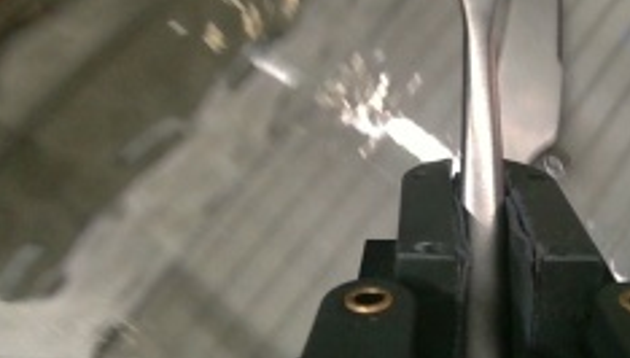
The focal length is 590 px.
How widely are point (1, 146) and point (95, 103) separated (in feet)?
0.108

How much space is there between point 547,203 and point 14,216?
170 mm

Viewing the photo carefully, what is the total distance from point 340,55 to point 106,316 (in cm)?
10.4

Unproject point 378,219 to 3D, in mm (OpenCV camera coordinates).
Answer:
(19, 12, 171)

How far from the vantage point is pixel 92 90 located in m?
0.207

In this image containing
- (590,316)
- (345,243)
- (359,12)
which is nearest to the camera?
(590,316)

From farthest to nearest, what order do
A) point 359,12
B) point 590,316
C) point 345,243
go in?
1. point 359,12
2. point 345,243
3. point 590,316

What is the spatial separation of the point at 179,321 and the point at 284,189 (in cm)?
4.7

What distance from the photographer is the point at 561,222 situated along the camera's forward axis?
0.078 meters

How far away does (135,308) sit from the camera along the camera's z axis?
17.9 centimetres

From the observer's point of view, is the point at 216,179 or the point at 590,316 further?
the point at 216,179

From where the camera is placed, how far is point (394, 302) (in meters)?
0.069

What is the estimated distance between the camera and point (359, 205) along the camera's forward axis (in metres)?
0.174

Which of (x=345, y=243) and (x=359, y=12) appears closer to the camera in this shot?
(x=345, y=243)

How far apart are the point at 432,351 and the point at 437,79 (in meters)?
0.123

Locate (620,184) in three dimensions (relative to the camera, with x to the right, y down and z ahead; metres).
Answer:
(0.089, 0.002, 0.159)

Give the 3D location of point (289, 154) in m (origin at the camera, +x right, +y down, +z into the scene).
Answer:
(-0.007, -0.008, 0.184)

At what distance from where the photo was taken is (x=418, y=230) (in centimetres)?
8.1

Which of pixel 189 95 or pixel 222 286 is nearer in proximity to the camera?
pixel 222 286

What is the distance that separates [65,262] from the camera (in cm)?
18.9

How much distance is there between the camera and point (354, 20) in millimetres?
192

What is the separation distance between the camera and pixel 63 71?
21.2cm

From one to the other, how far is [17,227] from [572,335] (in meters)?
0.176
